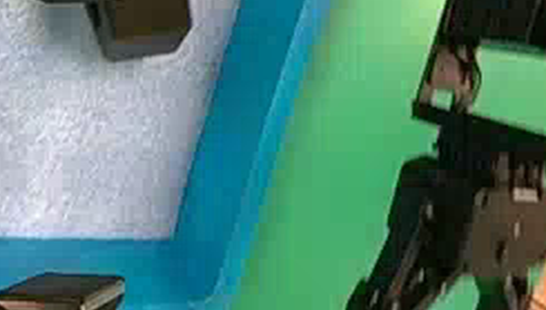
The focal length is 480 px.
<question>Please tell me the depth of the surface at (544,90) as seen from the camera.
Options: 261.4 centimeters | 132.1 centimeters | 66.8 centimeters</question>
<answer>66.8 centimeters</answer>
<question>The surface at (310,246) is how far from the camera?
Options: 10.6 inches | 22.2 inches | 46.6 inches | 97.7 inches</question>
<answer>22.2 inches</answer>
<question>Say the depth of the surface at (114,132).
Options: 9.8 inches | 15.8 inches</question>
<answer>15.8 inches</answer>
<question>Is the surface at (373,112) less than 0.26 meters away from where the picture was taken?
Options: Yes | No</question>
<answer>No</answer>
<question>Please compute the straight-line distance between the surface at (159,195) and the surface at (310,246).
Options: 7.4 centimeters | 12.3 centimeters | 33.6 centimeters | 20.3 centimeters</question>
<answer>20.3 centimeters</answer>
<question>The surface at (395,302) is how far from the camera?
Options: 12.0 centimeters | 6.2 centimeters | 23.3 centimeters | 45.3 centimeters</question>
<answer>23.3 centimeters</answer>
